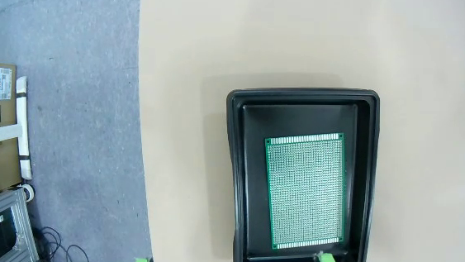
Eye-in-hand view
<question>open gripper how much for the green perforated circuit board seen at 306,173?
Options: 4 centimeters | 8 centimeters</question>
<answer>8 centimeters</answer>
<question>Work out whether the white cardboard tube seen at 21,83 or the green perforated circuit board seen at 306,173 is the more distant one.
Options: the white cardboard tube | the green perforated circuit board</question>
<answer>the white cardboard tube</answer>
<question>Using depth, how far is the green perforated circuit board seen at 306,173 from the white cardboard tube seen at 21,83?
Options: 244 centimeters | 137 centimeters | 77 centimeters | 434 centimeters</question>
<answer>137 centimeters</answer>
